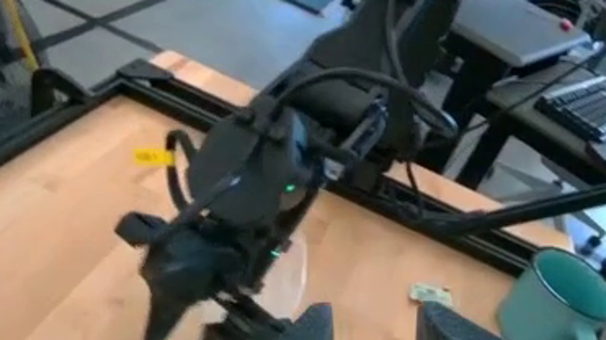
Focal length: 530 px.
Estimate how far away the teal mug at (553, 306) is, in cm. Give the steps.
Real span ≈ 9.9 cm
Edge pixels: (515, 284), (597, 331)
Span in pixels = sqrt((597 - 515)^2 + (331 - 284)^2) = 95 px
Depth = focal length * real span / span in pixels = 530 * 9.9 / 95 = 55.2 cm
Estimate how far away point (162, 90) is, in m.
0.758
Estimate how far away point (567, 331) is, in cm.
56.9
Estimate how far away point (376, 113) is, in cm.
35.9
